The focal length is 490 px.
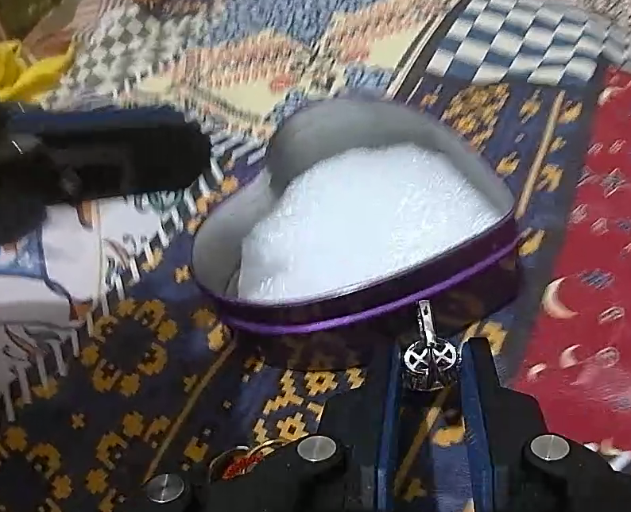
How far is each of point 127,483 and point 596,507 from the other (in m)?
0.139

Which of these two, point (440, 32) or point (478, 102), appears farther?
point (440, 32)

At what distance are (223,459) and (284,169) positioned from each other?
10.4cm

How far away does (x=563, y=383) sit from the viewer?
0.121 meters

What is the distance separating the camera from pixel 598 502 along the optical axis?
5.7 cm

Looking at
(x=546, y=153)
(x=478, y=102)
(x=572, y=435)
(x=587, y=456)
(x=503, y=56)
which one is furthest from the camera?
(x=503, y=56)

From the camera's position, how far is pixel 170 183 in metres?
0.117

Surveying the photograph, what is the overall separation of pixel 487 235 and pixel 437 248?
0.62 inches

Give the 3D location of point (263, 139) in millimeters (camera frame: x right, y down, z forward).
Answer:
(-26, -56, 234)

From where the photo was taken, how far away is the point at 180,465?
141mm

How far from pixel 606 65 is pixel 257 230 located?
193 mm

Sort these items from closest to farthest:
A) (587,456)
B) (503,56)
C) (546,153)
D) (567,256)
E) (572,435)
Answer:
(587,456) → (572,435) → (567,256) → (546,153) → (503,56)

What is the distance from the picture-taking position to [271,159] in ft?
0.591

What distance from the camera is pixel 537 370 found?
126 millimetres

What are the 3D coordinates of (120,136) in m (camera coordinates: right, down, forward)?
(-0.046, -0.027, 0.105)

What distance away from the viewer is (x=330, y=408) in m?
0.095

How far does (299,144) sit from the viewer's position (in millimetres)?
185

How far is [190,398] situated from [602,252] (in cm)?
14.6

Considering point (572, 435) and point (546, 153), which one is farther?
point (546, 153)

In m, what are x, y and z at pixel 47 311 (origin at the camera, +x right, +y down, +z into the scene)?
(-0.118, 0.024, 0.190)

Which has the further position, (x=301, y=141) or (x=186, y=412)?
(x=301, y=141)

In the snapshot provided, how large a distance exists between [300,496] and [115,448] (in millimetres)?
108

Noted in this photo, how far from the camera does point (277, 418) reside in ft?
0.476
